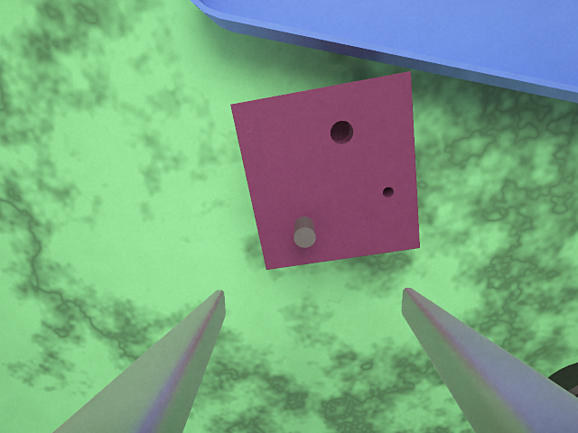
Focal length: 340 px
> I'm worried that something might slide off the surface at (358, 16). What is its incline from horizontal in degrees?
0
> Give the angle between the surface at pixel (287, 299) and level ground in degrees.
0
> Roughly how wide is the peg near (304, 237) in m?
0.01
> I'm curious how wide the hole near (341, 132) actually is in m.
0.01
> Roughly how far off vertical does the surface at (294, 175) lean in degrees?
90
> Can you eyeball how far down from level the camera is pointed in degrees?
71
